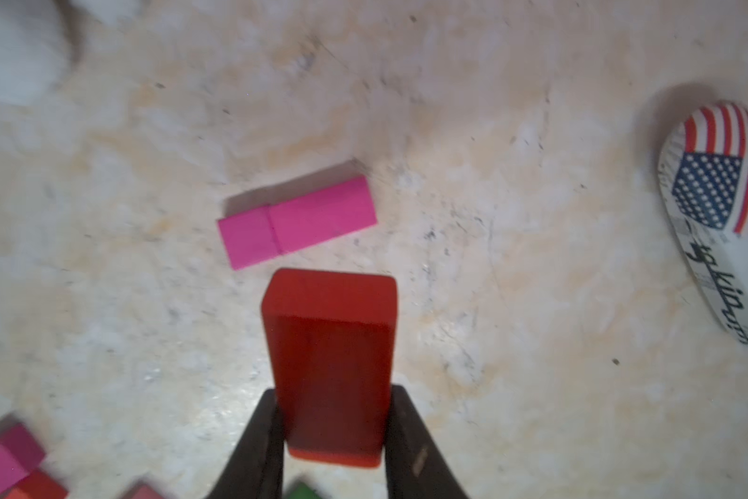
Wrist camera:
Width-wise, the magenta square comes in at 0.031m.
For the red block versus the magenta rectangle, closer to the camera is the red block.
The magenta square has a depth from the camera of 0.192m.
